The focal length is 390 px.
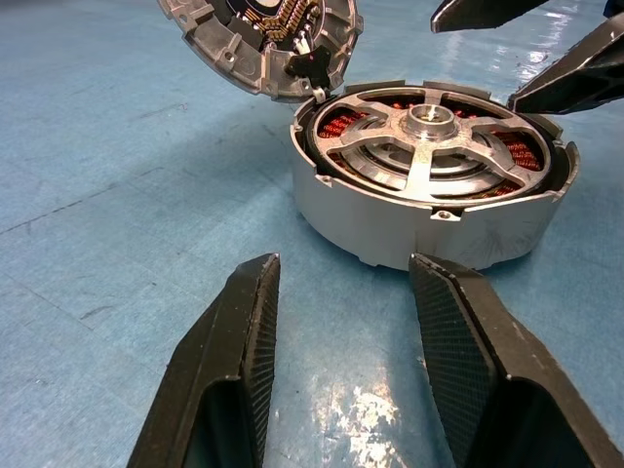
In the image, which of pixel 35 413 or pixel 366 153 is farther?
pixel 366 153

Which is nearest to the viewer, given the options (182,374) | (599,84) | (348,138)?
(182,374)

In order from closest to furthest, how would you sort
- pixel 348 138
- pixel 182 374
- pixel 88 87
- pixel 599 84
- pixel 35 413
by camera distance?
pixel 182 374 → pixel 35 413 → pixel 599 84 → pixel 348 138 → pixel 88 87

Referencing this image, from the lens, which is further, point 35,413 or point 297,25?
point 297,25

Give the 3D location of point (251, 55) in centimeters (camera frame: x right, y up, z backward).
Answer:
(-2.1, 6.4, -13.4)

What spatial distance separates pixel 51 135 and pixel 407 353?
197 millimetres

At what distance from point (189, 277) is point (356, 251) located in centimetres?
5.4

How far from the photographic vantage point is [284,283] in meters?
0.12

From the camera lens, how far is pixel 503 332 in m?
0.07

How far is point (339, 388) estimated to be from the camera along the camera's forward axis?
0.10m

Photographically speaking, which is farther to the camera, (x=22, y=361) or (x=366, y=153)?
(x=366, y=153)

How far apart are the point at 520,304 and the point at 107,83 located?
0.26 m

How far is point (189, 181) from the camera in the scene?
16.1cm

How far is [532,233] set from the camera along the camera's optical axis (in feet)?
0.41

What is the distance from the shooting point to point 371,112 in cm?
15.0

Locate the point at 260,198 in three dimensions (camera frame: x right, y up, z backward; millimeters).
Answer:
(-20, 15, -154)

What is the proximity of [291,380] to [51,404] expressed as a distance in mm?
58

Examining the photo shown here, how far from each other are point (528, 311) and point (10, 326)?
0.497 feet

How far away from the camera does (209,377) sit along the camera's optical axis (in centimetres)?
6.3

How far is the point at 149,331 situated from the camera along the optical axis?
0.11 m

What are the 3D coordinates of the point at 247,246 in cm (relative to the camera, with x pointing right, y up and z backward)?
(-2.2, -0.4, -13.3)

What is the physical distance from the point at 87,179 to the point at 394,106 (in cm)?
13.3

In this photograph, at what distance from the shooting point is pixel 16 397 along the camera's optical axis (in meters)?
0.09
